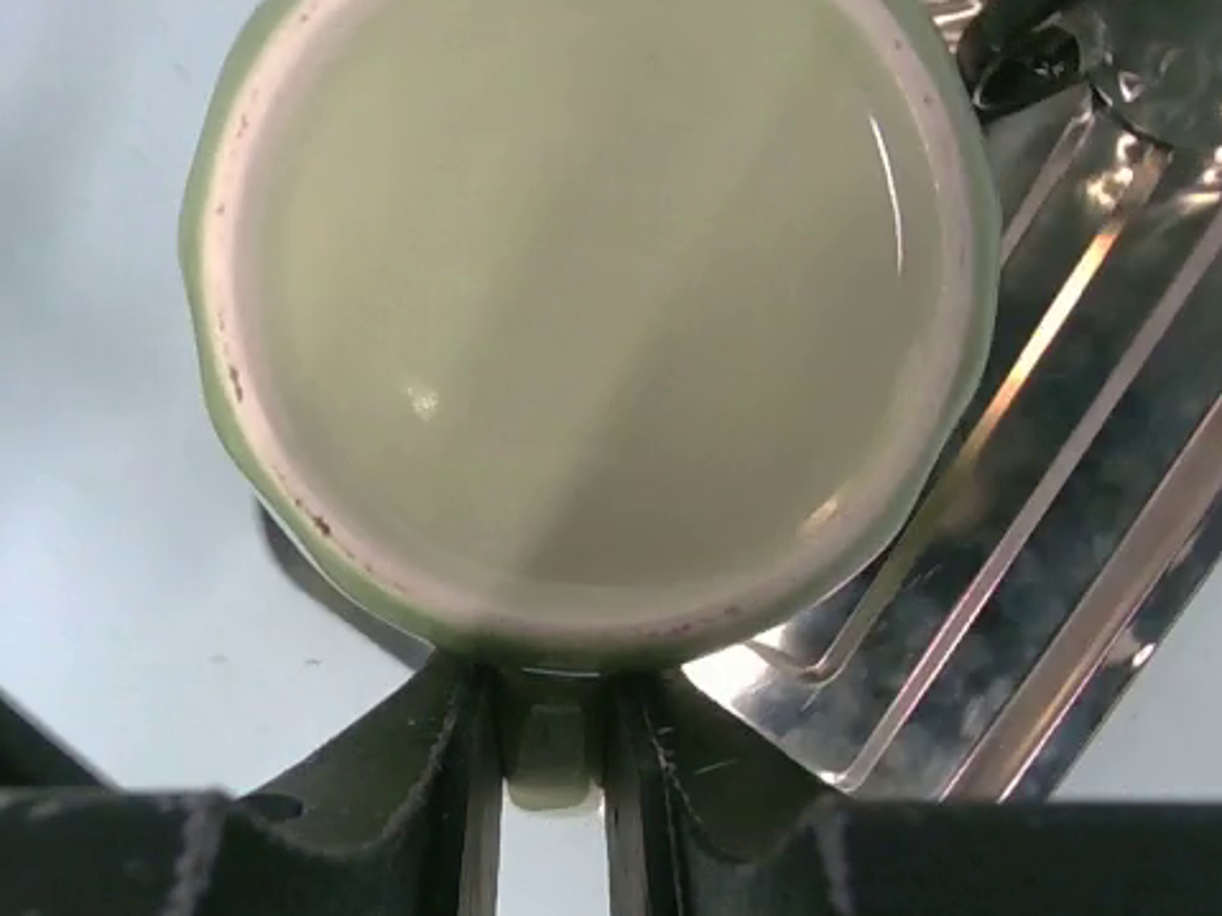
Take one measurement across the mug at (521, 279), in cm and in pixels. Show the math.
Real size ~ 7.6 cm
Opposite edges: (187, 279), (996, 279)
Size in pixels = 996 - 187 = 809 px
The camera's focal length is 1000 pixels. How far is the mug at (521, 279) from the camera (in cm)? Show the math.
Distance = focal length * real size / size in pixels = 1000 * 7.6 / 809 = 9.4 cm
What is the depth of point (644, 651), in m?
0.101
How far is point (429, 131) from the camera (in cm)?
9.2
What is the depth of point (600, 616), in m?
0.099
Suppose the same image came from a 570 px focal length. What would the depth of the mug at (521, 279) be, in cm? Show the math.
Distance = focal length * real size / size in pixels = 570 * 7.6 / 809 = 5.4 cm
